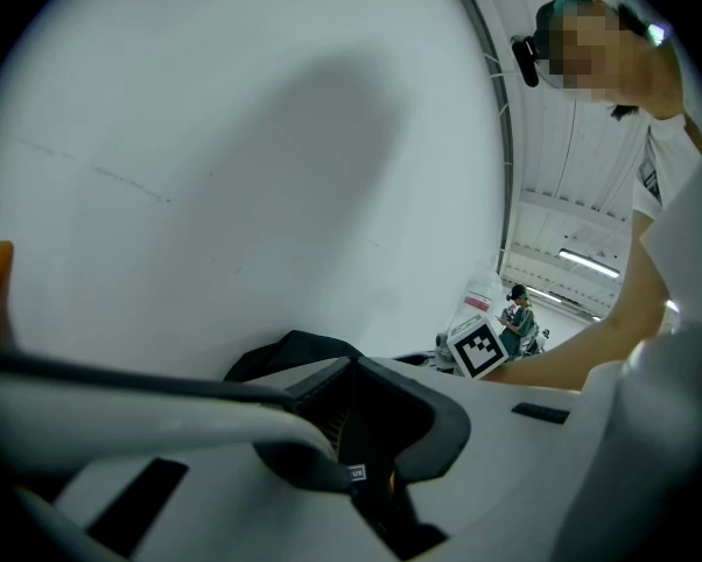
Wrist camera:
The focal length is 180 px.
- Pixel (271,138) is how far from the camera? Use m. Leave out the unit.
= 0.168
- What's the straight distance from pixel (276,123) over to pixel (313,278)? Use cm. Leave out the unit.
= 23.3
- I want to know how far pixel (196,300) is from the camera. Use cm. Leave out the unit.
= 17.9
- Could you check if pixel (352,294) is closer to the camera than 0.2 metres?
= No
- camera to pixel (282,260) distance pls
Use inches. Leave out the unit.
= 9.6
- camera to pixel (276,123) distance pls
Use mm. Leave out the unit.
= 163
